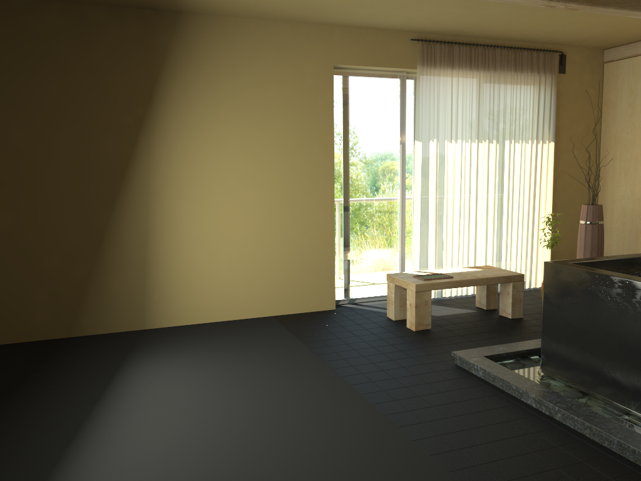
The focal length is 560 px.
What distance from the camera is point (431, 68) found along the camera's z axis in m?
5.46

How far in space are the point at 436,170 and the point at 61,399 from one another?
3891 mm

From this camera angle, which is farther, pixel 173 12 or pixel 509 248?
pixel 509 248

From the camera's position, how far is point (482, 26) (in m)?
5.18

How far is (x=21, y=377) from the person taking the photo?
368 centimetres

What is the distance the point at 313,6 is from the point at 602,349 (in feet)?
10.8

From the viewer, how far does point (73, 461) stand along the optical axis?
260 cm

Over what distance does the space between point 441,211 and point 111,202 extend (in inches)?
124

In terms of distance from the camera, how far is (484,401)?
10.6ft

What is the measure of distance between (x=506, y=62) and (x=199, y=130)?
324 centimetres

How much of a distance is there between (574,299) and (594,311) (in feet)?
0.50

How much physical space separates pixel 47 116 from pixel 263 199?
6.10 feet

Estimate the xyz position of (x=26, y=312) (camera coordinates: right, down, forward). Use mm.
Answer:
(-2346, 640, 4431)

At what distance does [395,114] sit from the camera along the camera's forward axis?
5.59 m

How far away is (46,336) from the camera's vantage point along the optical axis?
4.50 metres

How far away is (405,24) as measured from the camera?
5066mm

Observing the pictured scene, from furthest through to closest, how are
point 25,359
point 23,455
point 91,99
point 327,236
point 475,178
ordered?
point 475,178 > point 327,236 > point 91,99 > point 25,359 > point 23,455

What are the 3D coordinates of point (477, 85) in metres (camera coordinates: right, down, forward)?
(1.60, -1.50, 5.67)

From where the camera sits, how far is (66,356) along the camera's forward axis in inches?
161

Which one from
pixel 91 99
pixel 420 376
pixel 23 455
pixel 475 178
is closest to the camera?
pixel 23 455

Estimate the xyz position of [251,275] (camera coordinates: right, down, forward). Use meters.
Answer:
(-0.62, 0.39, 5.06)

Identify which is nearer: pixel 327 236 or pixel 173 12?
pixel 173 12

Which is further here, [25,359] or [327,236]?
[327,236]
